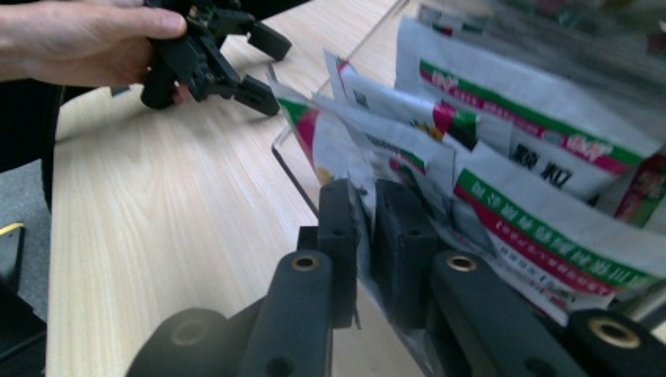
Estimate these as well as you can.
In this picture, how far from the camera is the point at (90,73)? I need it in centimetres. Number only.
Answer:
28.4
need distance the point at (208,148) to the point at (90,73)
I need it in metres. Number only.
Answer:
0.118
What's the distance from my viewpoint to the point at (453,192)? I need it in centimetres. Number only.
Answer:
10.5
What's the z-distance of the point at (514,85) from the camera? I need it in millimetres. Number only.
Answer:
82
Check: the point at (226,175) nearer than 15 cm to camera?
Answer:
No.
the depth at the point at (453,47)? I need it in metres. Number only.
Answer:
0.089
